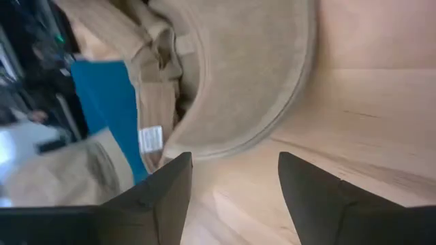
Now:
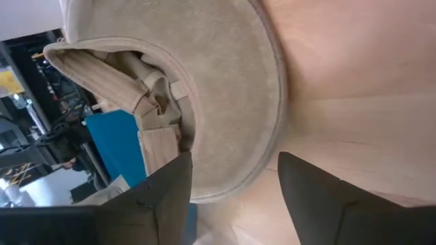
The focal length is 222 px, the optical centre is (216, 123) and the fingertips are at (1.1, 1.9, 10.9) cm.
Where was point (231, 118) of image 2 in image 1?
[243, 78]
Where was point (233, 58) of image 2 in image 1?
[260, 13]
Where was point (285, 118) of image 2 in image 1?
[306, 83]
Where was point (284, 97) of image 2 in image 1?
[309, 62]
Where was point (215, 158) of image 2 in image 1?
[218, 118]
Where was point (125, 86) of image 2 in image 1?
[127, 31]
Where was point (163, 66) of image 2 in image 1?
[174, 15]
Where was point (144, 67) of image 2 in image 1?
[150, 14]
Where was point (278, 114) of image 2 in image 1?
[299, 78]
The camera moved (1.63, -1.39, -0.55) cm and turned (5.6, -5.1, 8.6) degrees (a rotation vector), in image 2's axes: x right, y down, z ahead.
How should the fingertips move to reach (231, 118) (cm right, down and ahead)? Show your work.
Same point in image 1: (243, 78)
Lens distortion: small
With the camera's turn undone = (243, 78) rotated by (-5.6, 5.1, -8.6) degrees = (257, 95)
Shift in x = 257 − 231 = 26 px
Pixels from centre = 257 − 216 = 41 px
Depth = (focal length × move right − pixels from centre × move ahead) ÷ shift = (222 × 1.63 − 41 × (-0.55)) ÷ 26 = (361.86 − (-22.55)) ÷ 26 = 384.41 ÷ 26 = 14.8 cm
Right of the camera = (x − centre x) × depth ÷ focal length = (231 − 216) × 14.8 ÷ 222 = 1.0 cm
Down from the camera = (y − centre y) × depth ÷ focal length = (118 − 123) × 14.8 ÷ 222 = -0.3 cm
Offset = (right, down, depth) − fingertips = (1.0, -0.3, 14.8) − (1.1, 1.9, 10.9) = (-0.1, -2.2, 3.9) cm
Between the fingers? no
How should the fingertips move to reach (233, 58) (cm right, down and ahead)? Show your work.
Same point in image 1: (260, 13)
Lens distortion: small
With the camera's turn undone = (260, 13) rotated by (-5.6, 5.1, -8.6) degrees = (263, 31)
Shift in x = 263 − 233 = 30 px
Pixels from centre = 263 − 216 = 47 px
Depth = (focal length × move right − pixels from centre × move ahead) ÷ shift = (222 × 1.63 − 47 × (-0.55)) ÷ 30 = (361.86 − (-25.85)) ÷ 30 = 387.71 ÷ 30 = 12.9 cm
Right of the camera = (x − centre x) × depth ÷ focal length = (233 − 216) × 12.9 ÷ 222 = 1.0 cm
Down from the camera = (y − centre y) × depth ÷ focal length = (58 − 123) × 12.9 ÷ 222 = -3.8 cm
Offset = (right, down, depth) − fingertips = (1.0, -3.8, 12.9) − (1.1, 1.9, 10.9) = (-0.1, -5.7, 2.0) cm
Between the fingers? no
